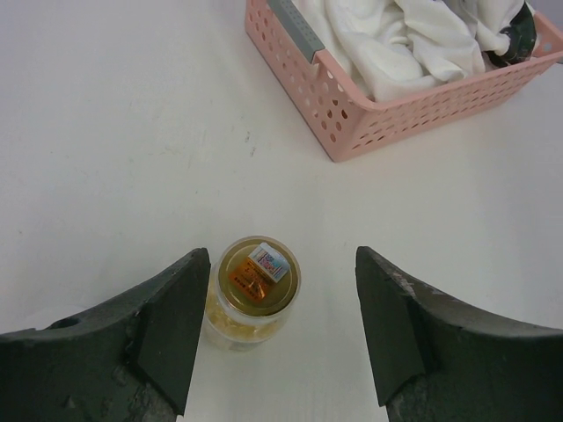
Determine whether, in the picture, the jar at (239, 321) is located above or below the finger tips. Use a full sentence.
The jar at (239, 321) appears below the finger tips in the picture.
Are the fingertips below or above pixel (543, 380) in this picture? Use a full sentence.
The fingertips appear above pixel (543, 380) in the picture.
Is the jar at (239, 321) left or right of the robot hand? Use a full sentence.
Relative to the gripper, the jar at (239, 321) is on the left.
